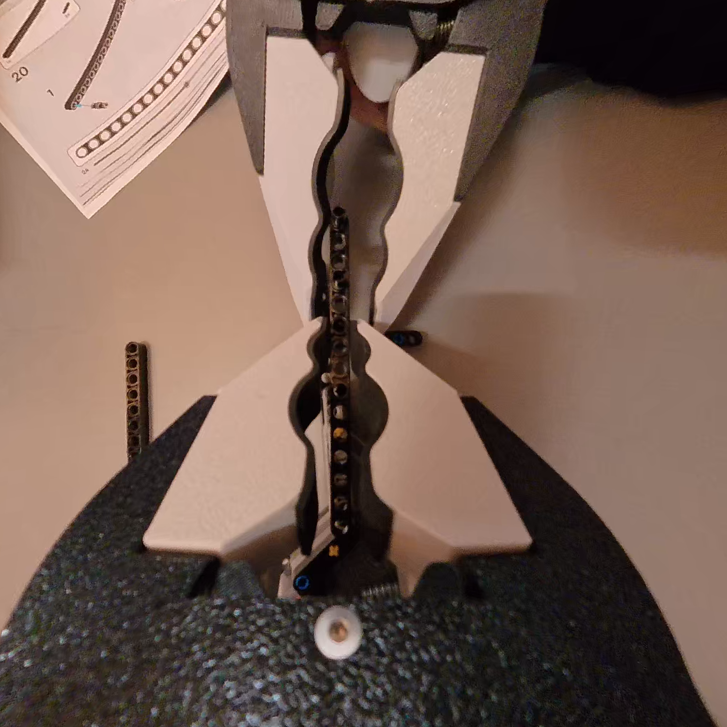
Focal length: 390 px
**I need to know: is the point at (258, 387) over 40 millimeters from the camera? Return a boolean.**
True

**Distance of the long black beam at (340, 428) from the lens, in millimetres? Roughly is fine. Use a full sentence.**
Measured from the camera, the long black beam at (340, 428) is 142 millimeters away.

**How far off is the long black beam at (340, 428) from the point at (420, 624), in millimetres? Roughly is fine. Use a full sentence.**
Between the point at (420, 624) and the long black beam at (340, 428), the distance is 92 millimeters.

